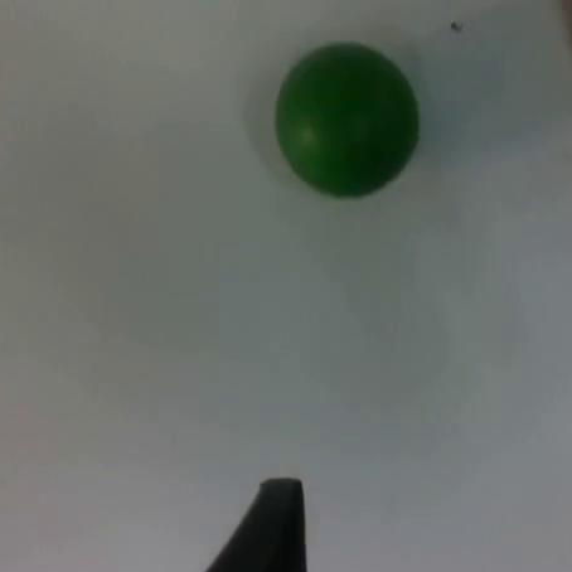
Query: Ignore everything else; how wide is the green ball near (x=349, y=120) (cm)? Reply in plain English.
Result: The span of the green ball near (x=349, y=120) from edge to edge is 4.3cm.
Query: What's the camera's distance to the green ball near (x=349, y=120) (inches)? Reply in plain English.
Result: From the lens, the green ball near (x=349, y=120) is about 8.4in away.
